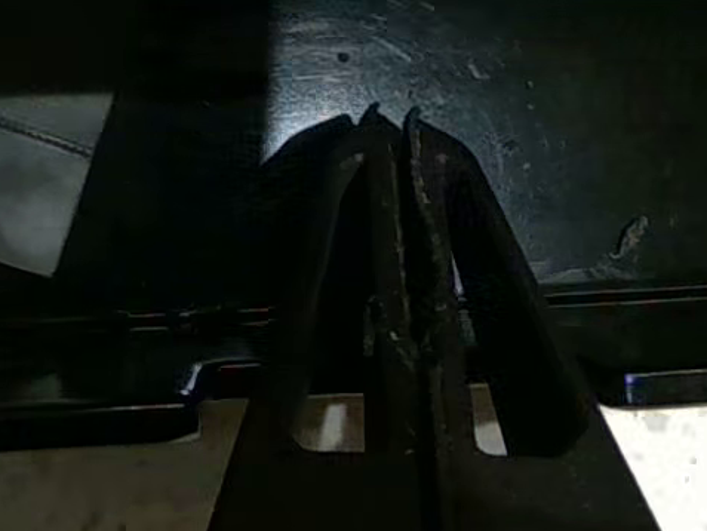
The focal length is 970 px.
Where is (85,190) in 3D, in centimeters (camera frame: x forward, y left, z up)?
(13.4, 3.8, 1.1)

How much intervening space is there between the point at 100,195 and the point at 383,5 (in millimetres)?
49

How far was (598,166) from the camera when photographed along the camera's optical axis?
0.148m

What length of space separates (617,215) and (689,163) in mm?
14

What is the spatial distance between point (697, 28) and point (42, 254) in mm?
103

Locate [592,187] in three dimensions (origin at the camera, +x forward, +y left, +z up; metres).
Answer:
(0.148, -0.036, 0.012)

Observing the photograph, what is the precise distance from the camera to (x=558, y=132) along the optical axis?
5.75 inches

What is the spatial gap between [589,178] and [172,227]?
6.3 cm

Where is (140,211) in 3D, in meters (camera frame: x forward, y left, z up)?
(0.135, 0.030, 0.008)

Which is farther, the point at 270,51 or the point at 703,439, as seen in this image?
the point at 703,439

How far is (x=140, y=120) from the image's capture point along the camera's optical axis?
13.4 centimetres

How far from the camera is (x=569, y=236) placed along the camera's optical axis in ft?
0.486

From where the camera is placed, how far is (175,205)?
0.447 ft

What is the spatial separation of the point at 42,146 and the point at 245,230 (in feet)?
0.101

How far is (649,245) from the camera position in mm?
151

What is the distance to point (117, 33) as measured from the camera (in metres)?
0.131

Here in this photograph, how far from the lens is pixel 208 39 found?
0.134 meters

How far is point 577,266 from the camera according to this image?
149 mm

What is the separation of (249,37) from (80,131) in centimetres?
2.7
